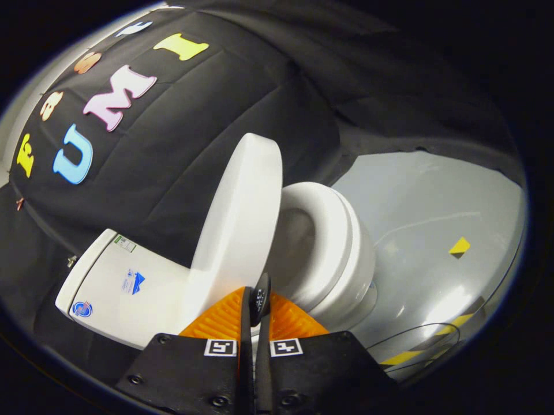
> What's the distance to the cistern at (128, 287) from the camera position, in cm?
26.1 cm.
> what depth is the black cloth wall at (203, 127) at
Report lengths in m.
0.622 m.
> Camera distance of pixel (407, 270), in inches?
11.7 in.
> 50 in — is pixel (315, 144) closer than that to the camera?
Yes.
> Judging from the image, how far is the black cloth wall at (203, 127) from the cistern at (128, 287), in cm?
65.4 cm.
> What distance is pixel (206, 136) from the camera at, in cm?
64.1 cm.
